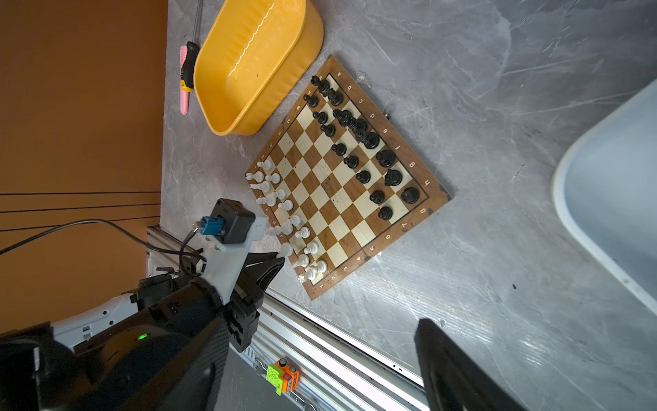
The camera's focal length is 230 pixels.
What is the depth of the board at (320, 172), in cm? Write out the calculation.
Real size ~ 23.8 cm
Edge pixels: (281, 123), (383, 250)
Apparent size = sqrt((383 - 281)**2 + (250 - 123)**2) = 163 px
Depth = focal length * real size / apparent size = 230 * 23.8 / 163 = 33.6 cm
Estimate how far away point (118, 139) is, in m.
0.608
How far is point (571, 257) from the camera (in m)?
0.209
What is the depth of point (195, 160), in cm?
54.8
